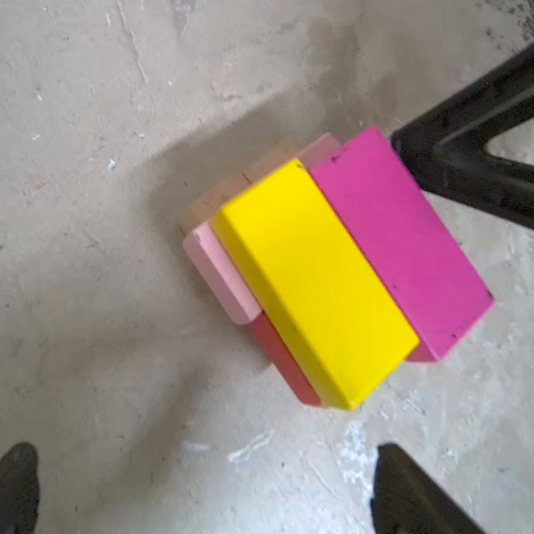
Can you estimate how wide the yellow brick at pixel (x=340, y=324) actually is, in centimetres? approx. 3cm
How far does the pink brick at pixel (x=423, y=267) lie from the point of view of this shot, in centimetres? approx. 12cm
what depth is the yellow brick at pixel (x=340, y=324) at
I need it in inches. approx. 5in
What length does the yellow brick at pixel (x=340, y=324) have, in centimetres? approx. 6cm
